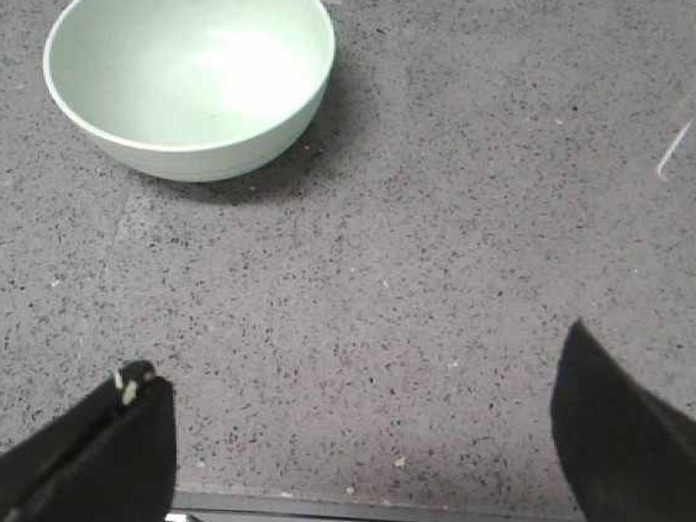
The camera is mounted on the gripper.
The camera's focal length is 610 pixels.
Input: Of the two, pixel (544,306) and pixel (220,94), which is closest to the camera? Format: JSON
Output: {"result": "pixel (544,306)"}
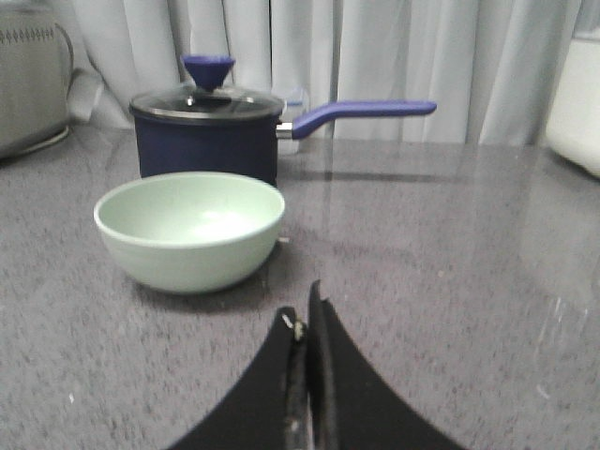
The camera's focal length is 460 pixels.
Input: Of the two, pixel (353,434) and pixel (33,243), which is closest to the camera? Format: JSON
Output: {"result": "pixel (353,434)"}
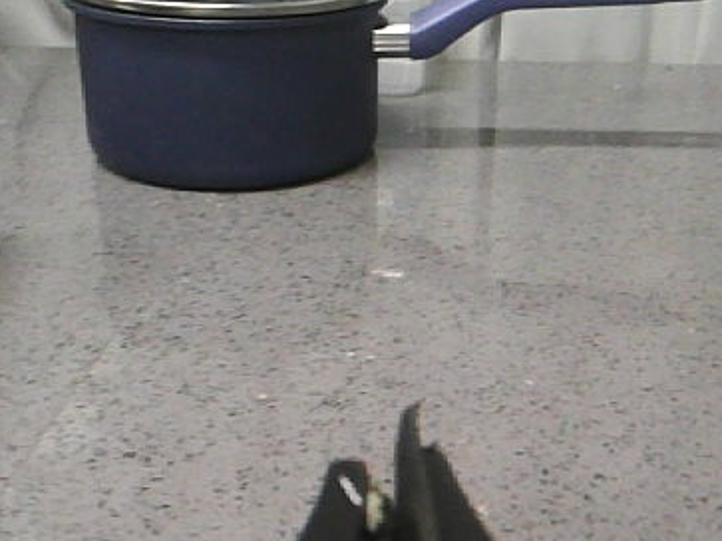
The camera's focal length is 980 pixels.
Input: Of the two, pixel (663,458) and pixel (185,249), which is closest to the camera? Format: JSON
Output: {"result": "pixel (663,458)"}
